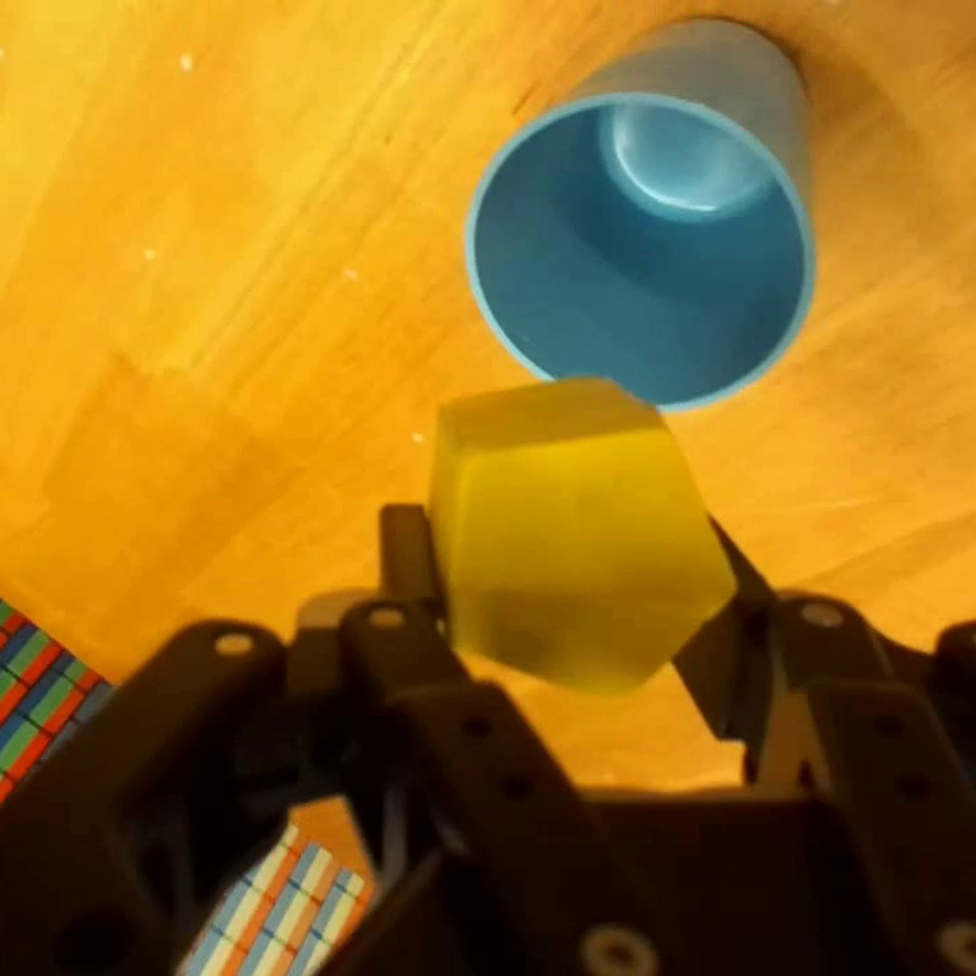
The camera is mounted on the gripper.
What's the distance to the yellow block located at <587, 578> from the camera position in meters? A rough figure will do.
Around 0.14 metres
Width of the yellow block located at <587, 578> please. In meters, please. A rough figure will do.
Around 0.04 metres
